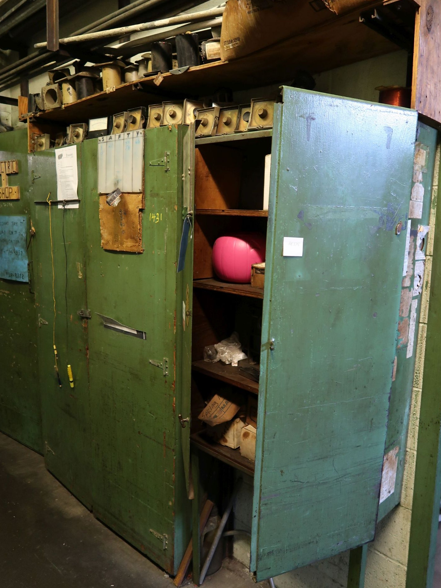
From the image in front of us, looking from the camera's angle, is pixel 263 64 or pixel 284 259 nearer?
pixel 284 259

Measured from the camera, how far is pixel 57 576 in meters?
2.24

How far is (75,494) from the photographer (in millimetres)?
2816

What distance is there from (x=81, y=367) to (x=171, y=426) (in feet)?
2.53

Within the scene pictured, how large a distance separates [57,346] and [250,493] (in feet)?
4.66

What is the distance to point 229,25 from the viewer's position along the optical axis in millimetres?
1709

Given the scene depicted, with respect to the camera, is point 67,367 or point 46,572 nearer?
point 46,572

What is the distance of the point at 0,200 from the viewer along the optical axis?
3303mm

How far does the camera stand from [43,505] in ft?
9.09

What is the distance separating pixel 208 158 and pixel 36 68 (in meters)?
2.49

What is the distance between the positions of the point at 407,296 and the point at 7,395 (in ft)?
10.1

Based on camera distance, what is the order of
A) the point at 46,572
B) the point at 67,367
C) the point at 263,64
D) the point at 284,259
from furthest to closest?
the point at 67,367 → the point at 46,572 → the point at 263,64 → the point at 284,259

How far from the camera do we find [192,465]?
2120mm

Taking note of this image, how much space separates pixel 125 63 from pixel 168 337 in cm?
155

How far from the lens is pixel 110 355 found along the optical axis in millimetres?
2368

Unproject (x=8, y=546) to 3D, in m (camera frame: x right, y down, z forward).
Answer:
(-1.12, 1.33, 2.42)

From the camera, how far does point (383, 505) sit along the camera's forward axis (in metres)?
1.83

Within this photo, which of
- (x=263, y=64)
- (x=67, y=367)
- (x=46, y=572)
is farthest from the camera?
(x=67, y=367)

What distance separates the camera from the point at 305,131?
4.60 feet

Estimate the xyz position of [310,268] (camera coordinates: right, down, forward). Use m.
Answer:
(0.29, -0.08, 1.48)

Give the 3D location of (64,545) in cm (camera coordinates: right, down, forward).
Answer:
(-83, 134, 244)

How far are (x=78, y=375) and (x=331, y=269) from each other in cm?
172
